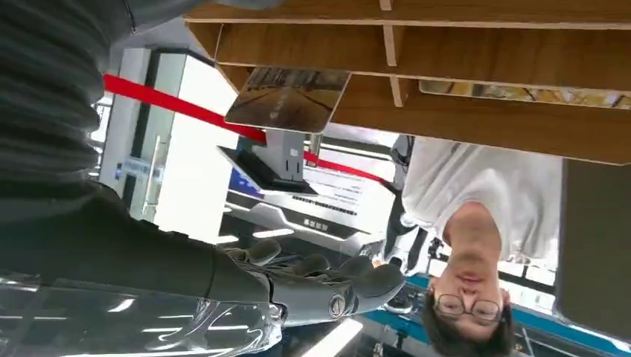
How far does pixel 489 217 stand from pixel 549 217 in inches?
4.85

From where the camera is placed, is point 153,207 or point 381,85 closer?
point 381,85

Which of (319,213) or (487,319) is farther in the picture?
(319,213)

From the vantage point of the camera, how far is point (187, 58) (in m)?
3.073

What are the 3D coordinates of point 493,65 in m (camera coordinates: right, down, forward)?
(0.065, -0.042, 0.117)

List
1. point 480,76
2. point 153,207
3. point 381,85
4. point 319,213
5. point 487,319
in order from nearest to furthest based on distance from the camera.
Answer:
point 480,76
point 381,85
point 487,319
point 153,207
point 319,213

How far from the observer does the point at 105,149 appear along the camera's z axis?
352.6cm

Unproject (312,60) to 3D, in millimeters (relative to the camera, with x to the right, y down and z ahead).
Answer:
(-2, -55, 148)

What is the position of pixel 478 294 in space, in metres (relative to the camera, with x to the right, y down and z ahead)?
(0.360, 0.251, 0.705)

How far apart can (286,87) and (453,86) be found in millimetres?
75

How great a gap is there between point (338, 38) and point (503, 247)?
2.616 feet

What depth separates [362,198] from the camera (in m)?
7.323

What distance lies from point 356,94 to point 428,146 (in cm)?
72.2

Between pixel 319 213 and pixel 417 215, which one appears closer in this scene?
pixel 417 215

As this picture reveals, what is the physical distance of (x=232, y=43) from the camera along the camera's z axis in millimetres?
167

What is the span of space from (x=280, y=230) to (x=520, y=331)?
513.6 centimetres

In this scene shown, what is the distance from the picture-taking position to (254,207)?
308.32 inches

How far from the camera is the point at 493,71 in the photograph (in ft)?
0.382

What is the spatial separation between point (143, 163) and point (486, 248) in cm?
327.3

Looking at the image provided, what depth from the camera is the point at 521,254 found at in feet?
2.523

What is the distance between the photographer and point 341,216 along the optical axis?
7.455 m

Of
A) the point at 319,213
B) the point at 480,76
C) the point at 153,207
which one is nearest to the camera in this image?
the point at 480,76

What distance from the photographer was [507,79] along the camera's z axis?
0.375ft
